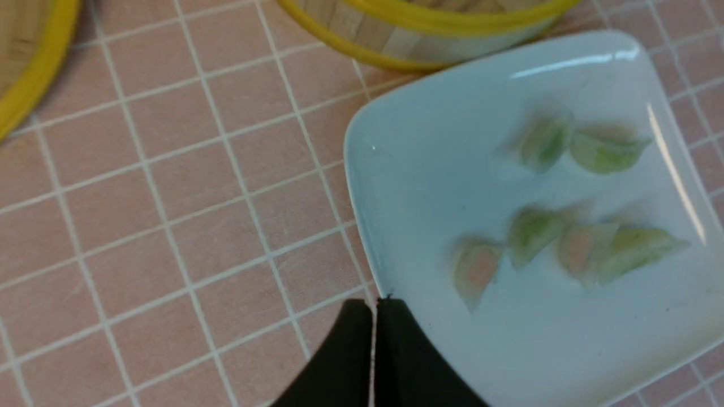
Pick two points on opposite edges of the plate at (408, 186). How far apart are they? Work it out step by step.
True size ≈ 22.5 cm
Opposite edges: (392, 295), (694, 165)
Apparent size = √((694 - 392)² + (295 - 165)²) = 329 px
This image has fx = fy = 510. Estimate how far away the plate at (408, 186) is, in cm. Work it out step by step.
Depth = focal length × true size / apparent size = 510 × 22.5 / 329 = 34.9 cm
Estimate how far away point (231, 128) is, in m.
0.313
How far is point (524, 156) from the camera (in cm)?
33.1
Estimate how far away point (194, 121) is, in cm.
30.9
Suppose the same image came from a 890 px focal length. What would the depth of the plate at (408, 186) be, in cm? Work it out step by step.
Depth = focal length × true size / apparent size = 890 × 22.5 / 329 = 60.9 cm
